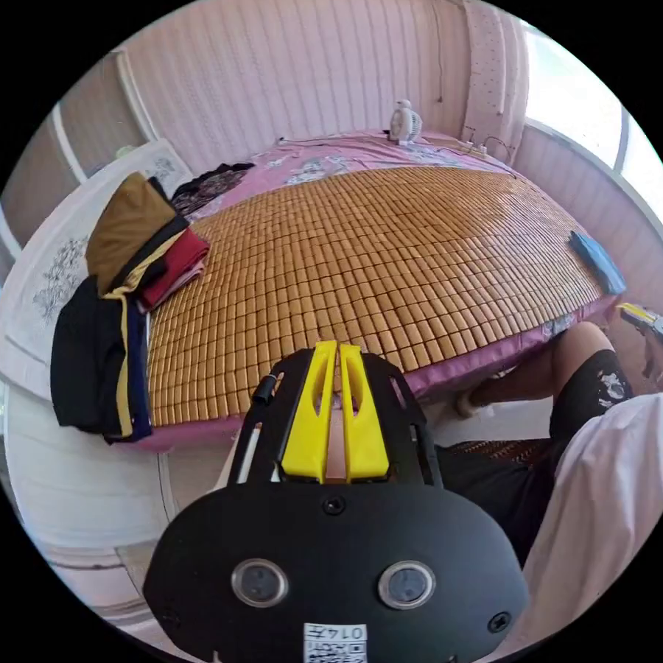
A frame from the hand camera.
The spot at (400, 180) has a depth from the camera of 79 centimeters.
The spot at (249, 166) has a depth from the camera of 126 centimeters.
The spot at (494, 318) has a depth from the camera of 40 centimeters.
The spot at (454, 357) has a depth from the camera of 39 centimeters.
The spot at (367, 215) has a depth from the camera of 66 centimeters.
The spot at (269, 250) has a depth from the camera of 63 centimeters.
